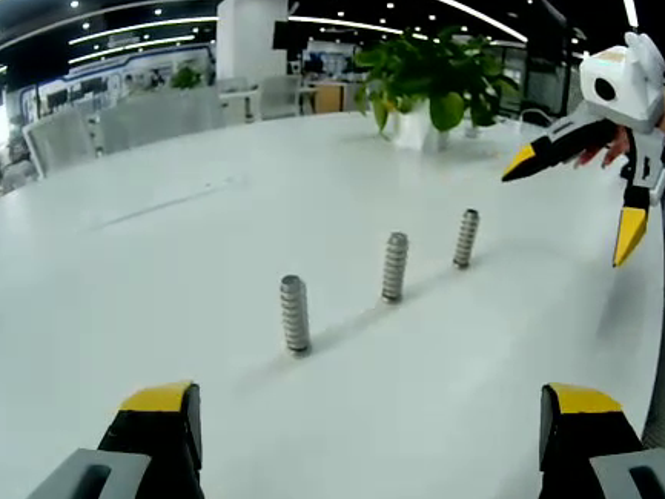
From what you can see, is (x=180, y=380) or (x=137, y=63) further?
(x=137, y=63)

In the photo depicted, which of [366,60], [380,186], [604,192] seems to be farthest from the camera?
[366,60]

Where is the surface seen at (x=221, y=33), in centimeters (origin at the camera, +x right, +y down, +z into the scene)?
(-190.4, -351.7, 425.9)

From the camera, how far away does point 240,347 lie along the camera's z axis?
214 mm

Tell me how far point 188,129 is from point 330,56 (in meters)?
5.44

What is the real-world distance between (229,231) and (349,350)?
0.22m

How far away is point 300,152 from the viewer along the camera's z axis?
2.209 feet

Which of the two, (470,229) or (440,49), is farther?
(440,49)

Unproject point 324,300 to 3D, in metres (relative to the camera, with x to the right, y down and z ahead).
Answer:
(-0.006, 0.041, 0.260)

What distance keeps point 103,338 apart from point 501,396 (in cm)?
29.7

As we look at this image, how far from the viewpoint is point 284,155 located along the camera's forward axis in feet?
2.14

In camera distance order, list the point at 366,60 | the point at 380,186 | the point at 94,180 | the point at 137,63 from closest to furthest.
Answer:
the point at 380,186, the point at 94,180, the point at 366,60, the point at 137,63

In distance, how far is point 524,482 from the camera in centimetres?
11.6

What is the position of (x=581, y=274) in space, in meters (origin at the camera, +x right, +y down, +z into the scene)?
(0.268, 0.027, 0.277)

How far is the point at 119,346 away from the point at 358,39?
6.63 m

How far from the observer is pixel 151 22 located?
4.10 m

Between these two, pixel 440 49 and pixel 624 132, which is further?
pixel 440 49

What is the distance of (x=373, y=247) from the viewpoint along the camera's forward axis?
329 mm

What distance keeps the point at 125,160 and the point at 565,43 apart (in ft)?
7.70

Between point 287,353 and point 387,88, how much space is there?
629 millimetres

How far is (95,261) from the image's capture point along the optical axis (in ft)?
1.02

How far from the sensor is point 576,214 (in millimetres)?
416

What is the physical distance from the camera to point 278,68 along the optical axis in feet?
15.40
